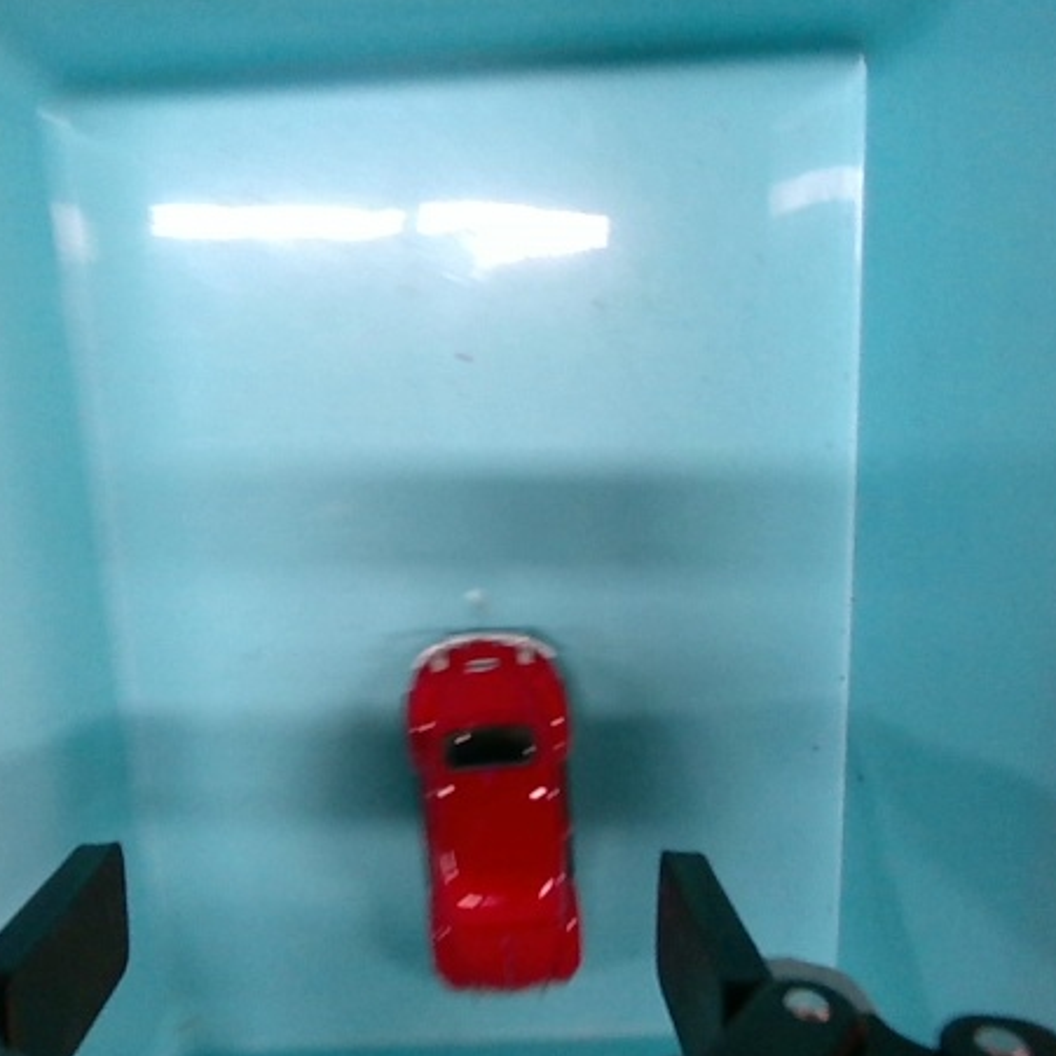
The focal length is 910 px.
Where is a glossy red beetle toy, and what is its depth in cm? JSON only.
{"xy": [497, 839], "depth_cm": 24.6}
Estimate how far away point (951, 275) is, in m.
0.210
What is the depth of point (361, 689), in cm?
28.0
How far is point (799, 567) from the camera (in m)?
0.270
